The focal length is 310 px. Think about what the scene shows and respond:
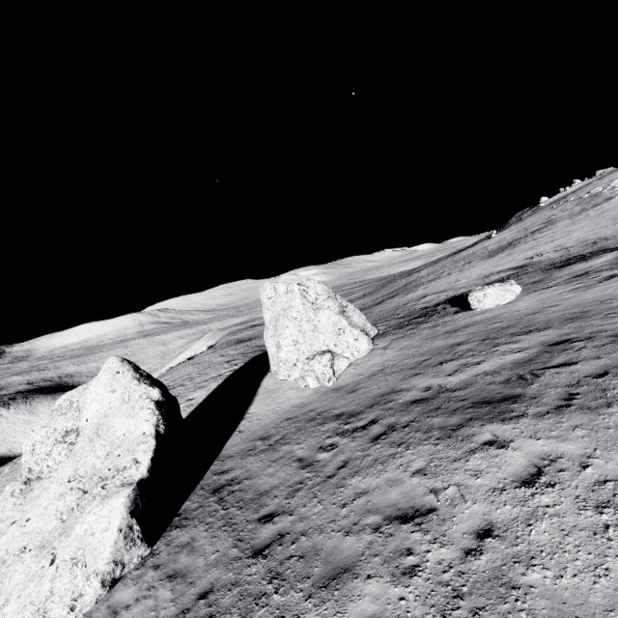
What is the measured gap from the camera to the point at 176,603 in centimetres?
679

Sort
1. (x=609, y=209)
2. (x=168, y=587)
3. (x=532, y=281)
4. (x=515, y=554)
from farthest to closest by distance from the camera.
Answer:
(x=609, y=209) > (x=532, y=281) > (x=168, y=587) > (x=515, y=554)

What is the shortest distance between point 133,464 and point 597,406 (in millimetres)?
12543

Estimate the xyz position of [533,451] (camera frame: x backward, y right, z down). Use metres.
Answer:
(-6.16, 4.48, 2.84)

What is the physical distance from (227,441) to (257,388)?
6.10 meters

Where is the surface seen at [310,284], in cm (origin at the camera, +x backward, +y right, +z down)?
(-1845, 9, -147)

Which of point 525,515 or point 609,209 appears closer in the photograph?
point 525,515

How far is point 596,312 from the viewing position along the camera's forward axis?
1173 centimetres

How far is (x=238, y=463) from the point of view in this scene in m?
12.0

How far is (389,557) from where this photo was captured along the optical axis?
5523 mm

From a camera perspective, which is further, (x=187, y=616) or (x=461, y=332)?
(x=461, y=332)

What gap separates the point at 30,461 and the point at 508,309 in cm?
2151

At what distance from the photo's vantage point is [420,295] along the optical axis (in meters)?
30.4

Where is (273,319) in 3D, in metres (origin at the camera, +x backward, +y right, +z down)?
(-18.91, -2.16, 0.62)

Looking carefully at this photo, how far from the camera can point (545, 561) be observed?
4.48m

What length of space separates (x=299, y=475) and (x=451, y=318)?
13381 mm

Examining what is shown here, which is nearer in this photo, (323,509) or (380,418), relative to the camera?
(323,509)

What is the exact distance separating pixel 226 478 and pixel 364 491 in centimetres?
605

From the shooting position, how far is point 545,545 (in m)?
4.66

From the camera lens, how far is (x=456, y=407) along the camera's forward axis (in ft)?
28.8

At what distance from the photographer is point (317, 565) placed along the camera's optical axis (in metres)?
6.08

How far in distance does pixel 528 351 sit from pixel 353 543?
8.65 metres

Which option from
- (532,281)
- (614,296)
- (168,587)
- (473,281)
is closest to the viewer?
(168,587)
